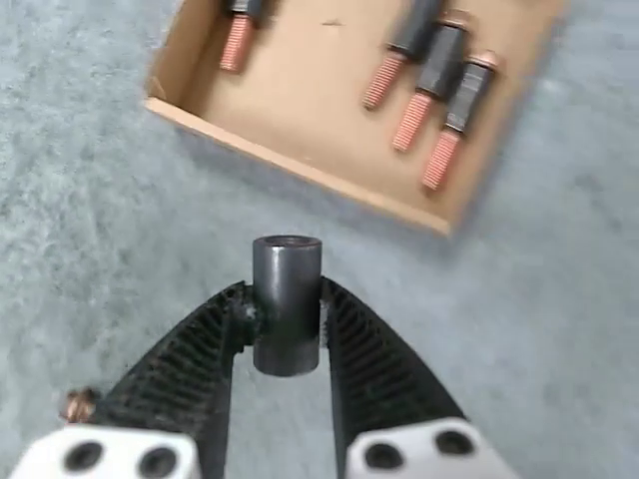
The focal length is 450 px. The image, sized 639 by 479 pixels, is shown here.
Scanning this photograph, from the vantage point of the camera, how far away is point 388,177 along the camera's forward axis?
0.248 metres

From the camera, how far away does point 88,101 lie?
240 mm

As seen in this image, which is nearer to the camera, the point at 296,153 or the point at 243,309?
the point at 243,309

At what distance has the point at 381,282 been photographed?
25.2 cm

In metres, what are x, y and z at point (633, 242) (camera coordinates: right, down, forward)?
(0.178, 0.006, 0.253)

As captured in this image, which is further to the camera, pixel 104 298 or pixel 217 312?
pixel 104 298

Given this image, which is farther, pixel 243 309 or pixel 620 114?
pixel 620 114

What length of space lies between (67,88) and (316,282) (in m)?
0.193

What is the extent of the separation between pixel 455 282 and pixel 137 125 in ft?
0.630

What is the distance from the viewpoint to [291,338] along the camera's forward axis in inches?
4.89

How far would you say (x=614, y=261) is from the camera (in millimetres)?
253

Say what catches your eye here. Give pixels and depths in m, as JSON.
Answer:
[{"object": "dark metal sleeve", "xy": [287, 300], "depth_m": 0.123}, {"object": "grey worktop", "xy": [91, 230], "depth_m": 0.245}, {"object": "cardboard box", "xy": [301, 165], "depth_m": 0.212}]

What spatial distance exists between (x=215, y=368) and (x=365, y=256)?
0.532 ft

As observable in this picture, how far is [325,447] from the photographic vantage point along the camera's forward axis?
255mm

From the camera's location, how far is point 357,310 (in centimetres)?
12.0

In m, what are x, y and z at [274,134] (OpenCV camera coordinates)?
(-0.021, -0.053, 0.246)

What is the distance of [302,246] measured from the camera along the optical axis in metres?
0.123

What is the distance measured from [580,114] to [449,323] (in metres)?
0.134
